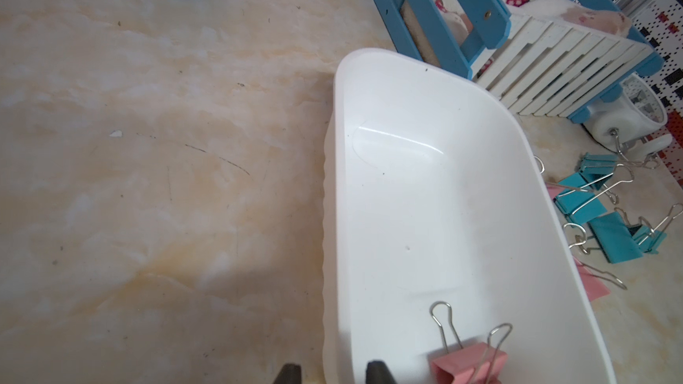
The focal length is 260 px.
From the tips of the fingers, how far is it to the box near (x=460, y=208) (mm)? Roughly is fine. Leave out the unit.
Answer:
203
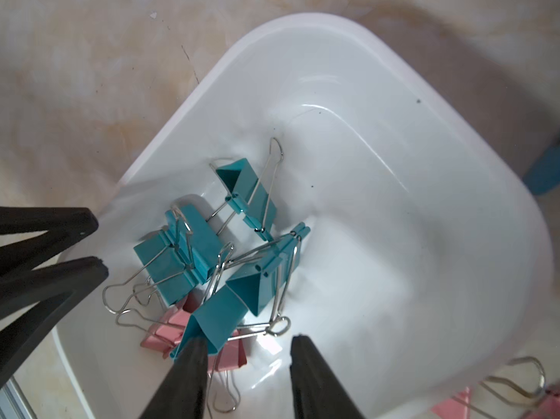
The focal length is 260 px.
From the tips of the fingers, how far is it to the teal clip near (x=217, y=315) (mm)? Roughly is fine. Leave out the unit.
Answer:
63
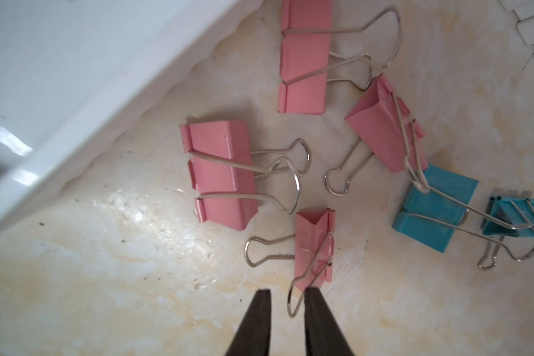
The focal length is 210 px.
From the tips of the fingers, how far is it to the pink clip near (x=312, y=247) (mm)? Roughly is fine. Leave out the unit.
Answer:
39
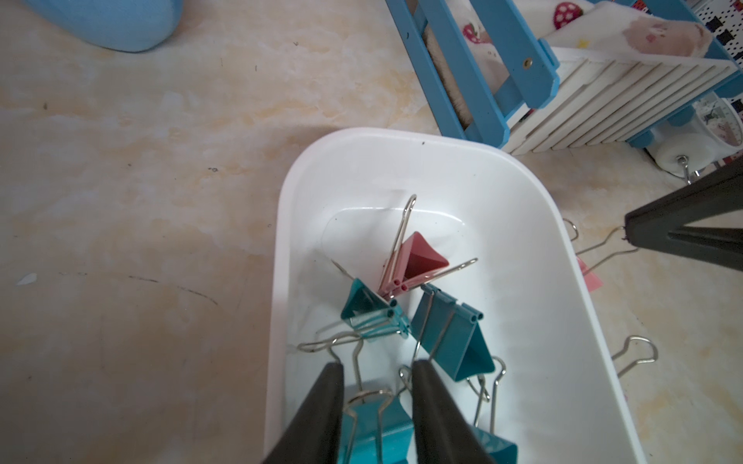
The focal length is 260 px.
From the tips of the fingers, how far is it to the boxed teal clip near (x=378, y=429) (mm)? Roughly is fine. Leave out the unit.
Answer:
49
